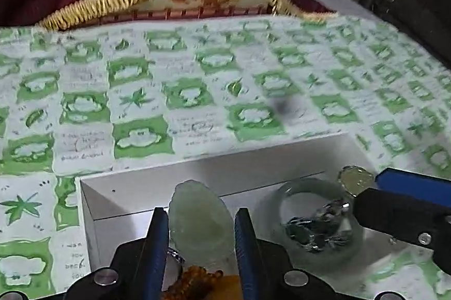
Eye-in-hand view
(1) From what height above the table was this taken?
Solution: The camera is at 17.9 cm.
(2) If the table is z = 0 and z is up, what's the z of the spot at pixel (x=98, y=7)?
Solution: Its height is 2.5 cm.
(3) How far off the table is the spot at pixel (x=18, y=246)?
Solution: It's 0.0 cm up.
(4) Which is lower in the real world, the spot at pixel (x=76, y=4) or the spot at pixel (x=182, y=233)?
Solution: It's the spot at pixel (x=76, y=4).
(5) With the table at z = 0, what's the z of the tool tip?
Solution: The drop is 6.2 cm.
